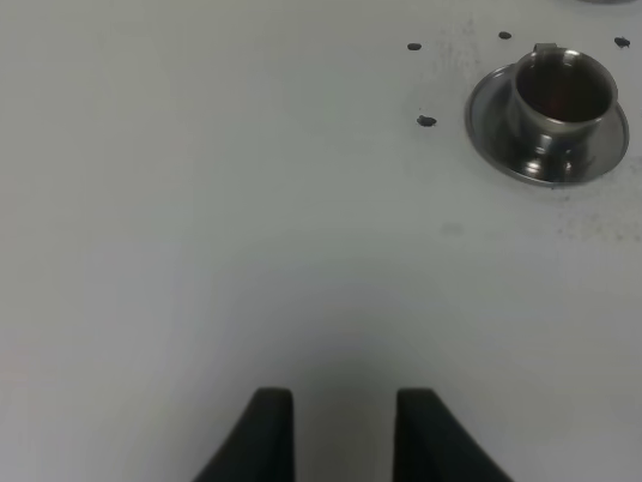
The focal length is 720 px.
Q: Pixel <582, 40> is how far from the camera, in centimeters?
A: The camera is 46.1 cm from pixel <582, 40>.
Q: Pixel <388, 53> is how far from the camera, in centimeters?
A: The camera is 44.7 cm from pixel <388, 53>.
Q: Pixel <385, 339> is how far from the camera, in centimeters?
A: The camera is 34.0 cm from pixel <385, 339>.
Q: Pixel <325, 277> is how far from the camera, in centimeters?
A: The camera is 35.8 cm from pixel <325, 277>.
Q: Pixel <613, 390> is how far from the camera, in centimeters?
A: The camera is 33.0 cm from pixel <613, 390>.
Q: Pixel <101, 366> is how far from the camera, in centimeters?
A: The camera is 32.8 cm from pixel <101, 366>.
